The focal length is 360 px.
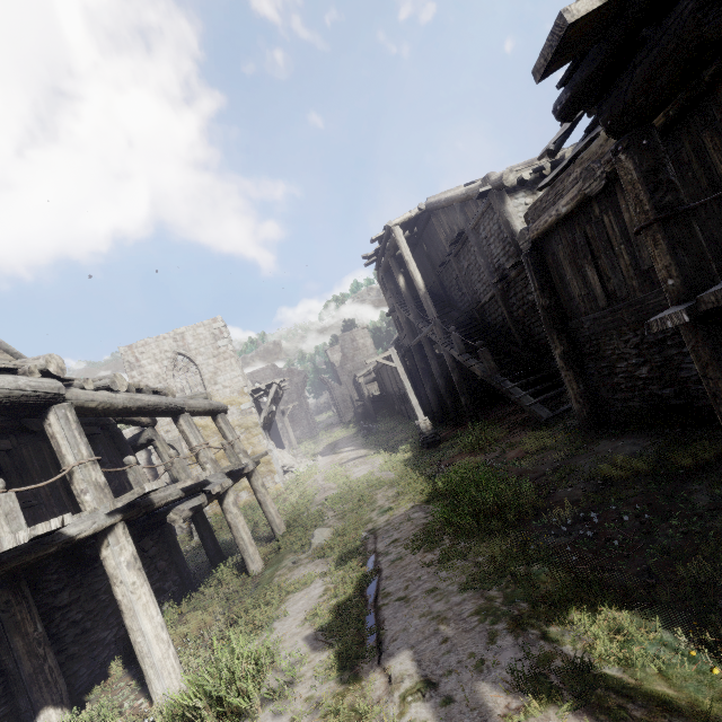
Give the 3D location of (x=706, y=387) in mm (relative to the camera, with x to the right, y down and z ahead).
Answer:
(3474, 266, 3627)

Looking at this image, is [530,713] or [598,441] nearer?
[530,713]

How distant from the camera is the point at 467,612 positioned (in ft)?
12.8

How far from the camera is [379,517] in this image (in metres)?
8.84

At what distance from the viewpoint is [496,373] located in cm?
1328

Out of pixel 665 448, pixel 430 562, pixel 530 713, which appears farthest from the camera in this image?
pixel 665 448

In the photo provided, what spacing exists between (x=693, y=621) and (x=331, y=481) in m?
14.9

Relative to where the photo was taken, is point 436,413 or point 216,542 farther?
point 436,413

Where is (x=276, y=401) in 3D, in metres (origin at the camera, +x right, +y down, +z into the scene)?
(-5.85, 2.79, 25.12)

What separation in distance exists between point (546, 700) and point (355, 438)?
27.6 metres

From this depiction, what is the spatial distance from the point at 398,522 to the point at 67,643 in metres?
6.37

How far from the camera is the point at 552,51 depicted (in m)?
2.97

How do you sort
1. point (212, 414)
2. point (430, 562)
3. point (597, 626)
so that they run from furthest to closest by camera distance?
point (212, 414) > point (430, 562) > point (597, 626)

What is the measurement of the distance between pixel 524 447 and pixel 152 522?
29.0ft

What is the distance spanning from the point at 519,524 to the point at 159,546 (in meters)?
9.04

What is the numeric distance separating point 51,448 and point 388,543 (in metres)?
7.69

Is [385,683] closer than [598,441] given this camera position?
Yes

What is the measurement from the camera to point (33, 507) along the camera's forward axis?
7059mm

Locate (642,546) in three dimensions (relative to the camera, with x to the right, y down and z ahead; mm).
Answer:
(3155, 2080, 4047)

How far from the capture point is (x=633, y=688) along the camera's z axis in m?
2.44

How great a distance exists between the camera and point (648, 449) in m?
6.32

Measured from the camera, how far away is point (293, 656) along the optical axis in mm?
4133

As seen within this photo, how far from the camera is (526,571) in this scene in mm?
4285
